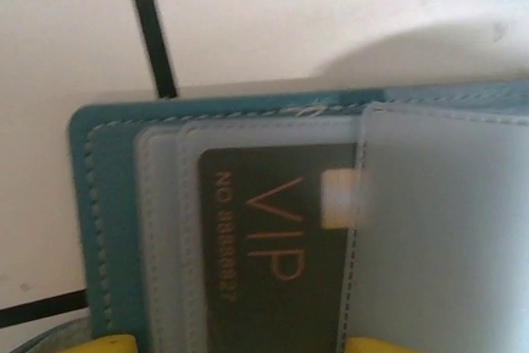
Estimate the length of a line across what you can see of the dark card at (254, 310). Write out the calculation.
Real span ≈ 2.6 cm
Edges: (207, 312), (338, 308)
Span in the image = √((338 - 207)² + (312 - 308)²) = 131 px
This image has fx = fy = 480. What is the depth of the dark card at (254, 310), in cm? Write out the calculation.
Distance from the camera = focal length × real span / span in the image = 480 × 2.6 / 131 = 9.5 cm
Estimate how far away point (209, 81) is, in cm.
8.9
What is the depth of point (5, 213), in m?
0.091
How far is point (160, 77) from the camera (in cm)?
8.8
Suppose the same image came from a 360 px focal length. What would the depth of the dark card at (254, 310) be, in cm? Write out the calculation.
Distance from the camera = focal length × real span / span in the image = 360 × 2.6 / 131 = 7.1 cm
